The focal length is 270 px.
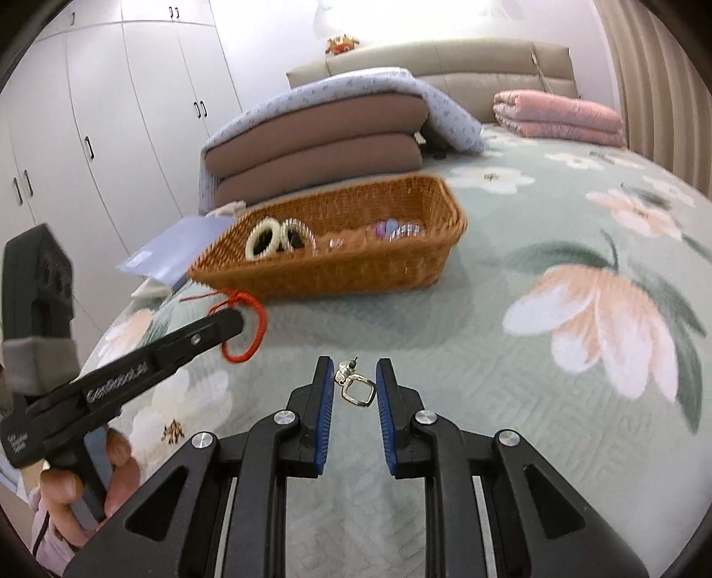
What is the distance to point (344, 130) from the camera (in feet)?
1.93

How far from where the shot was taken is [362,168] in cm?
62.3

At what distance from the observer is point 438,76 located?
1.17 meters

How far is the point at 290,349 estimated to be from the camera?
227mm

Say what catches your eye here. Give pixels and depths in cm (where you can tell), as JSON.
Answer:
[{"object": "basket", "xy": [356, 271], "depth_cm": 23.2}, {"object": "silver bangle", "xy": [298, 236]}, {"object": "silver earring", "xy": [354, 387]}]

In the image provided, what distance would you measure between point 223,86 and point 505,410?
234.1 centimetres

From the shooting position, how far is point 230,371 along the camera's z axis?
0.727 ft

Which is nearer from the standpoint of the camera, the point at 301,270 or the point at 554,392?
the point at 554,392

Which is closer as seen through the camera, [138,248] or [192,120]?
[138,248]

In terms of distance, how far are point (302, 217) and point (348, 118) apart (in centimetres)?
37.6

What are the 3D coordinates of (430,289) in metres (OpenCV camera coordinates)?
(0.070, -0.006, 0.246)

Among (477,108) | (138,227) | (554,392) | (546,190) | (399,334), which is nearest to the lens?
(554,392)

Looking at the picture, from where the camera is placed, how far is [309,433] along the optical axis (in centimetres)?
7.4

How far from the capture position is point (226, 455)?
2.55 inches

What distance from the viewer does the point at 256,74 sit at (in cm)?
145.7

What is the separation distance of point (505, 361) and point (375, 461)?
10.8 cm

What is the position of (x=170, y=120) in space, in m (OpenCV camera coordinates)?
(-1.071, -1.021, 1.068)

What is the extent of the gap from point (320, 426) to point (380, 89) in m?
0.71
